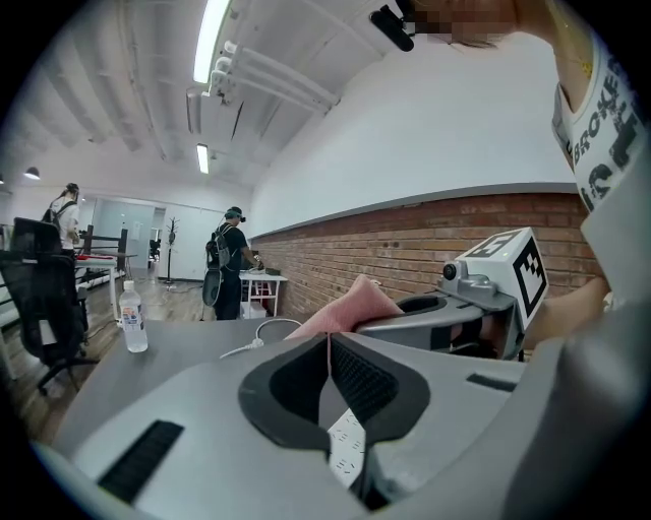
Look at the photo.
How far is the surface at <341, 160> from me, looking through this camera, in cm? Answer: roughly 117.8 centimetres
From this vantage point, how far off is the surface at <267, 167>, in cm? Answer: roughly 335.1 centimetres
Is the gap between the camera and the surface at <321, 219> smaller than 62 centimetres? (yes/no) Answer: no
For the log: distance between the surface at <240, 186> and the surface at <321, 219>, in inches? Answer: roughly 165.7 inches
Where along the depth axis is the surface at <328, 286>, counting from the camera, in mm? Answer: roughly 1377 millimetres
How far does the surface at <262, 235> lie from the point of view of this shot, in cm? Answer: roughly 301.6 centimetres
